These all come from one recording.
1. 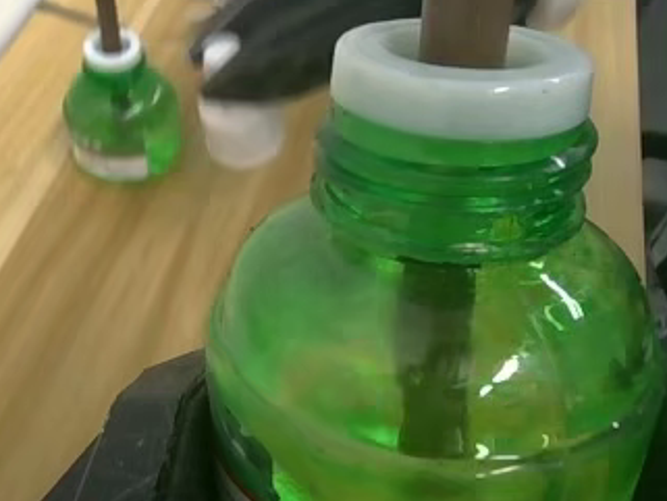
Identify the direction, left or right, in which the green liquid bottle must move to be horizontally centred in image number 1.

right

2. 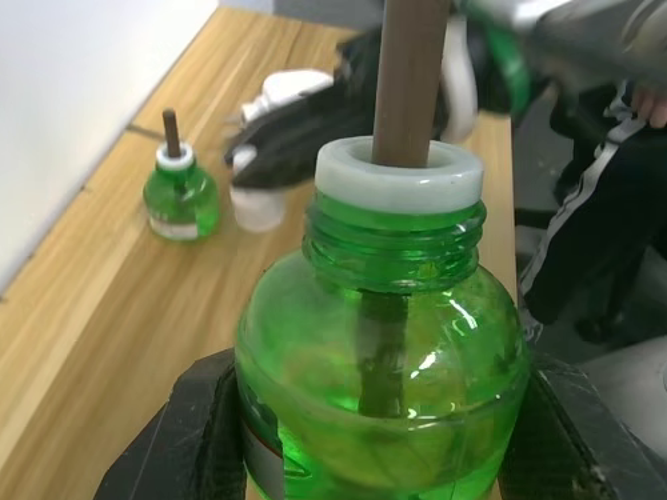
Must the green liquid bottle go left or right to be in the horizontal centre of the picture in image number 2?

right

